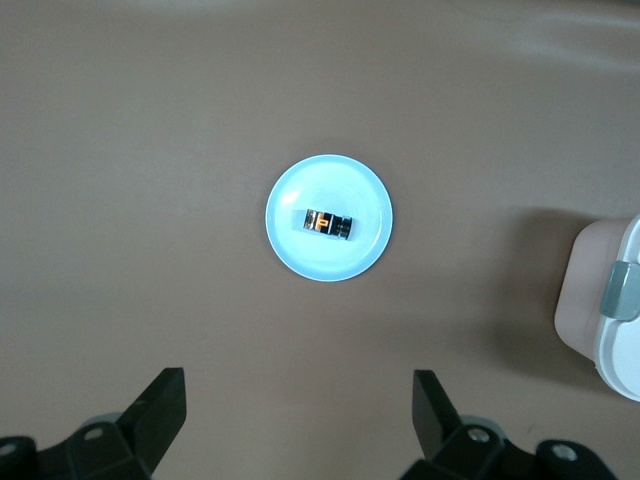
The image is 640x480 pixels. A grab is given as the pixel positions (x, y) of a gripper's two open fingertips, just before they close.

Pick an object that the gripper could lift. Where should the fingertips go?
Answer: [[366, 208], [395, 200]]

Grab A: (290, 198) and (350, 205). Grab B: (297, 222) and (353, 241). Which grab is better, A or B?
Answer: B

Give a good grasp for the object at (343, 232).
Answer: [[324, 240], [331, 207]]

